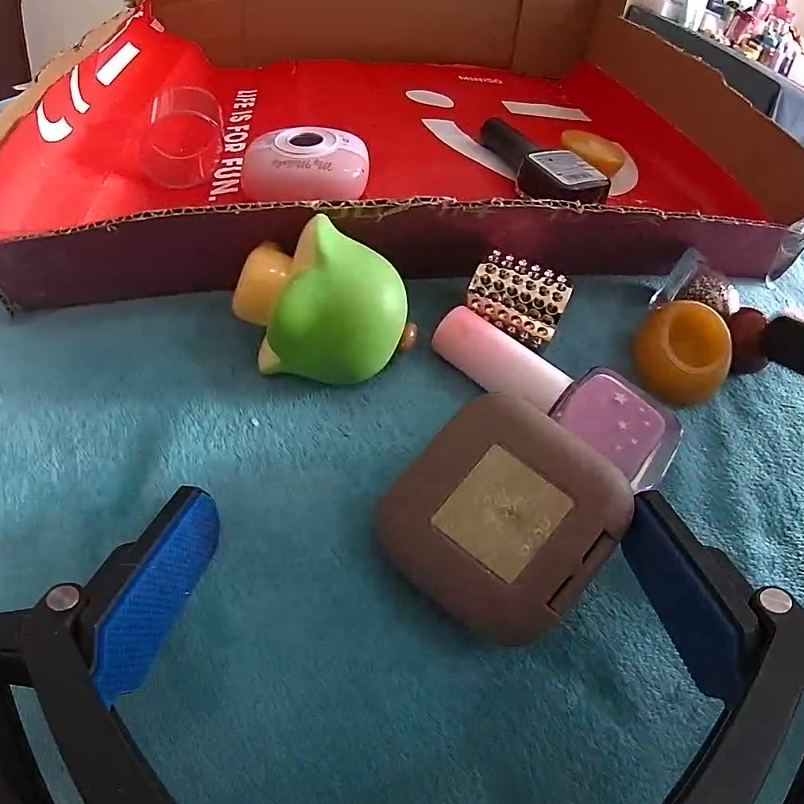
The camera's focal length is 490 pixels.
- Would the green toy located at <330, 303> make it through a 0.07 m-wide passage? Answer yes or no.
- Yes
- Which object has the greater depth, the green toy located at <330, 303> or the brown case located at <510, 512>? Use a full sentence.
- Looking at the green toy located at <330, 303> and the brown case located at <510, 512>, the one further back is the green toy.
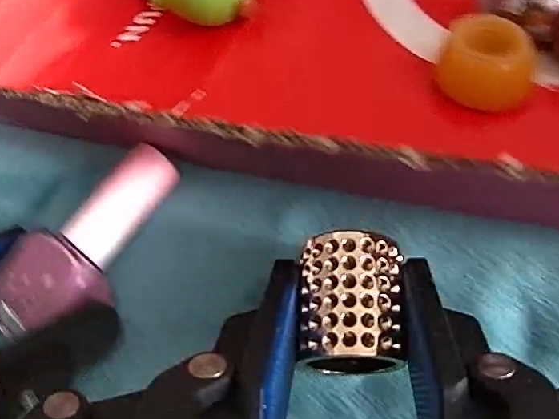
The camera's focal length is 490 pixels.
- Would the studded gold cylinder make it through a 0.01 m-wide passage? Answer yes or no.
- No
